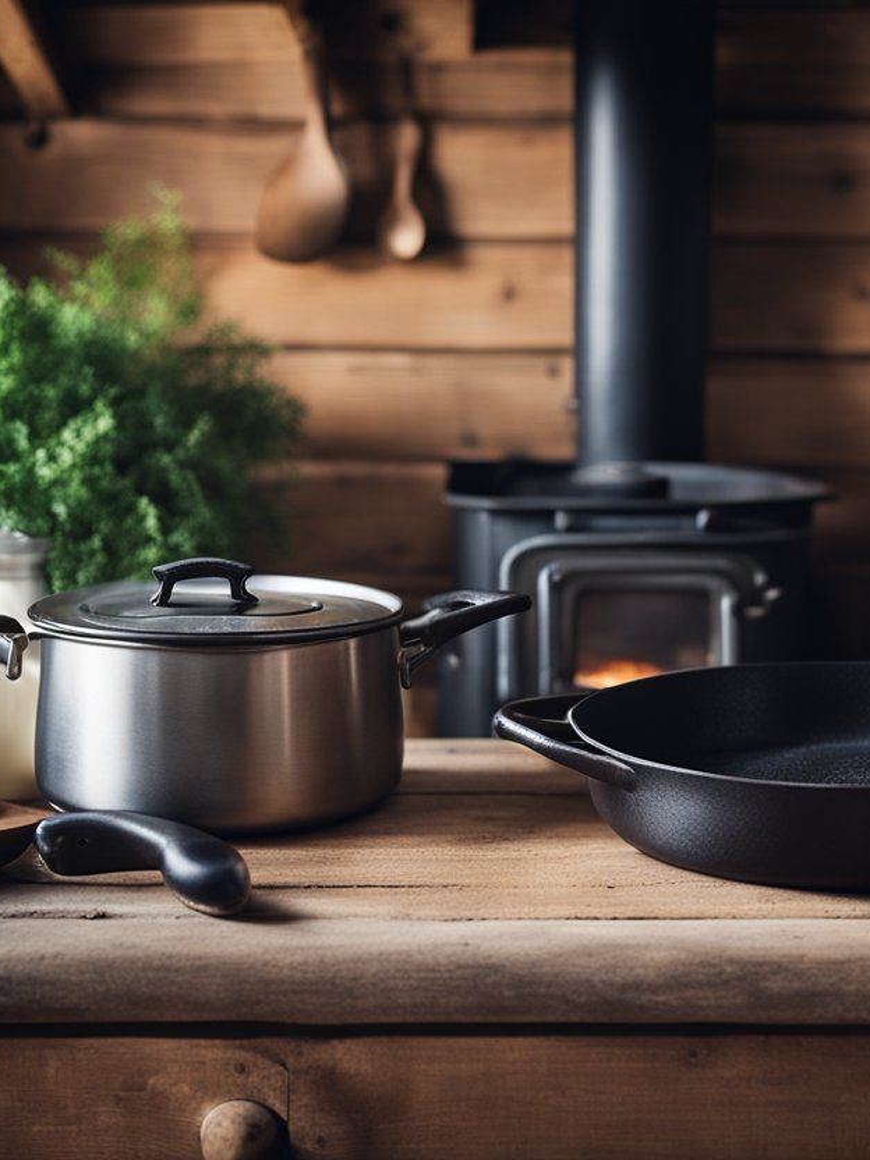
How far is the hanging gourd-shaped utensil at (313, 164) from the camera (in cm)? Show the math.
Edges: (307, 17), (273, 260)
Physical span across the line of sight ≈ 38.6 cm
Span in the image = √((307 − 273)² + (260 − 17)²) = 245 px
Focal length ≈ 1540 px
Distance = focal length × physical span / span in the image = 1540 × 38.6 / 245 = 242.6 cm
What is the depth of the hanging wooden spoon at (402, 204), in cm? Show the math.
Edges: (418, 120), (398, 260)
Physical span across the line of sight ≈ 22.9 cm
Span in the image = √((418 − 398)² + (260 − 120)²) = 141 px
Distance = focal length × physical span / span in the image = 1540 × 22.9 / 141 = 250.1 cm
